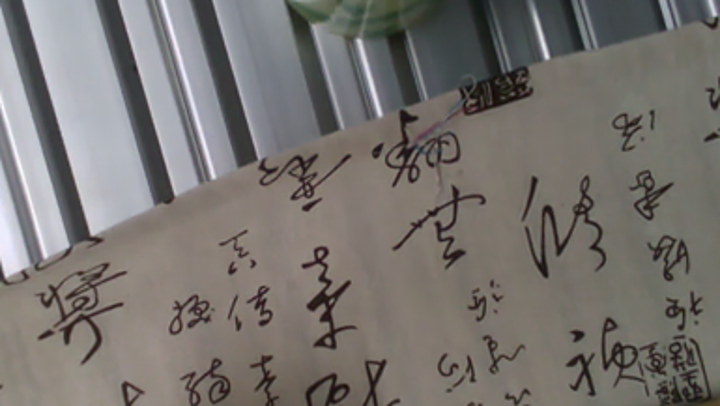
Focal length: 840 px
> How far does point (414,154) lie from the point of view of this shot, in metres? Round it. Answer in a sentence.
The range from the camera to point (414,154) is 0.37 m.
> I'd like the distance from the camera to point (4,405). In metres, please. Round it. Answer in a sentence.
Point (4,405) sits 0.35 m from the camera.
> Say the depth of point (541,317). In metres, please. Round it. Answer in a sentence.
From the viewpoint of this photo, point (541,317) is 0.38 m away.
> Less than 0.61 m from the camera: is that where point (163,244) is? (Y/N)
Y.
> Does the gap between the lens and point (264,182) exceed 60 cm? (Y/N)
N.
